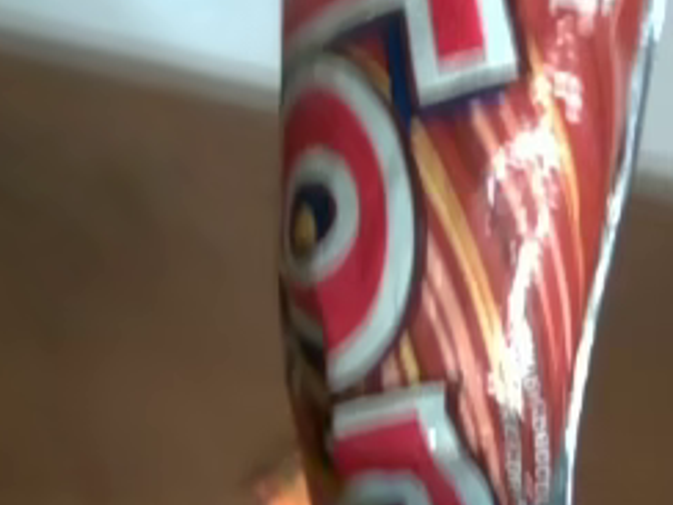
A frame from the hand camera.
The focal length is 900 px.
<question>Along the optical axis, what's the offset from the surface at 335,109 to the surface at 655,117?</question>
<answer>534 mm.</answer>
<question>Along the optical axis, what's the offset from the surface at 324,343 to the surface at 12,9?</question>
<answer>444 mm.</answer>
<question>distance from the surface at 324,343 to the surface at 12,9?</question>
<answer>503 mm.</answer>
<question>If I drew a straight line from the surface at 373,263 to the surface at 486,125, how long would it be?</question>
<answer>17 mm.</answer>
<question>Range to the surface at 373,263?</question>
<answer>84 mm.</answer>
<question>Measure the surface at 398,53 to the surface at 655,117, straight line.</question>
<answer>585 mm.</answer>
